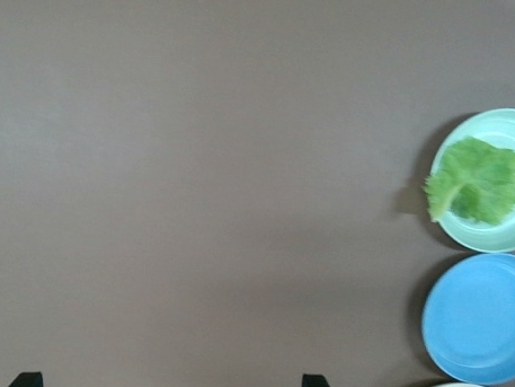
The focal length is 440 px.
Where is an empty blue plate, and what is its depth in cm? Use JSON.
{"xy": [489, 319], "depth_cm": 64.7}
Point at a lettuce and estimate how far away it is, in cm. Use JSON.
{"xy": [478, 179], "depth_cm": 60.4}
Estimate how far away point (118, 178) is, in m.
0.609
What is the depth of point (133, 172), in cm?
60.9
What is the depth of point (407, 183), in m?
0.625
